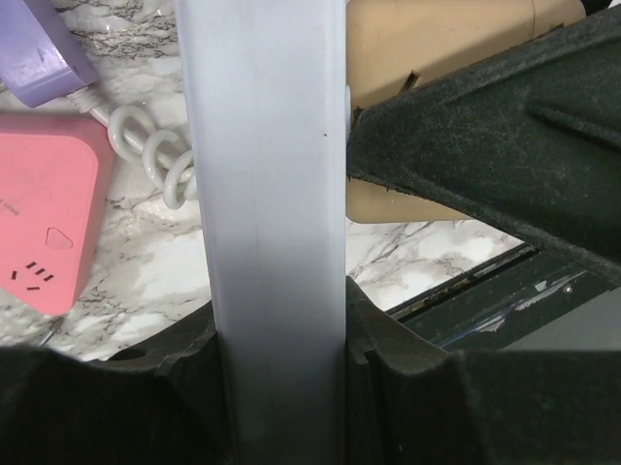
Operator: Guess how far the purple bar @ [44, 53] is from the lens.
Robot: 18.0cm.
Operator: dist the spot at [538, 280] to the pink block @ [44, 224]?
Robot: 49.0cm.
